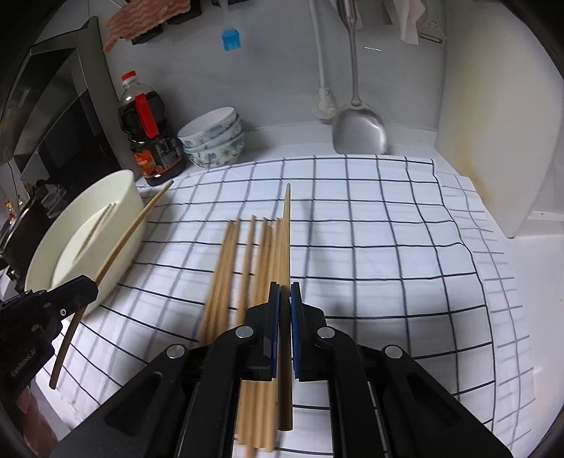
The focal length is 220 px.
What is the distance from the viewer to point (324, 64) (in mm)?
286

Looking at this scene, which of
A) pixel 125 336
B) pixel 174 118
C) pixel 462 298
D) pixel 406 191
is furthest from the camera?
pixel 174 118

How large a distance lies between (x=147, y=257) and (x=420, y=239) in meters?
0.339

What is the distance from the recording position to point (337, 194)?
0.276m

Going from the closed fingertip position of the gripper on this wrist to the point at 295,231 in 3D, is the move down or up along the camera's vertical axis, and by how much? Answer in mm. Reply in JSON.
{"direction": "up", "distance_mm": 46}

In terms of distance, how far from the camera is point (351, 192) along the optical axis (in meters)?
0.274

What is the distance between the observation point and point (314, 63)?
29.0 centimetres

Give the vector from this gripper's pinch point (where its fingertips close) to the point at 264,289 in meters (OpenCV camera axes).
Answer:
(-0.018, 0.009, 0.068)

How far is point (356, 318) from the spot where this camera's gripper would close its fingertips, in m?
0.078

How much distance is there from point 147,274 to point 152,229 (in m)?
0.092

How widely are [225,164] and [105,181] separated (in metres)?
0.259

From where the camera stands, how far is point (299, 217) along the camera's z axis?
258 millimetres

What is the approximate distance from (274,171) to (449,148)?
0.344 meters

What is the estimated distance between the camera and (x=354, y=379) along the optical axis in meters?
0.053

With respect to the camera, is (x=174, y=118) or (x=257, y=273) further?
(x=174, y=118)

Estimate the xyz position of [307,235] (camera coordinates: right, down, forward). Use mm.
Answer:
(27, -5, 238)

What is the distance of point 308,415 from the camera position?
0.389 ft

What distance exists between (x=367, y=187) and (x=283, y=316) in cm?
23.2

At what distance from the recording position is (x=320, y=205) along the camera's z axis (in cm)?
26.8

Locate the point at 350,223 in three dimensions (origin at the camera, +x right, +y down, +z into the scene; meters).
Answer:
(0.077, -0.019, 0.239)

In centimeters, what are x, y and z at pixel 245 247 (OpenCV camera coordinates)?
(-4.1, 0.8, 23.5)

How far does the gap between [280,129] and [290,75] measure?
117 mm

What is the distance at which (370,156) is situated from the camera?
0.285 meters

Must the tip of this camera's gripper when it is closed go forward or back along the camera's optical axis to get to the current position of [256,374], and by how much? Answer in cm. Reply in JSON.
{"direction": "back", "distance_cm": 6.5}

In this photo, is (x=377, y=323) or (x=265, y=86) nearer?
(x=377, y=323)

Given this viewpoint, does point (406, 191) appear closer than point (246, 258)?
No

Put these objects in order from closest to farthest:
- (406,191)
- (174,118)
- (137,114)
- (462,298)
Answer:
(462,298) → (406,191) → (137,114) → (174,118)
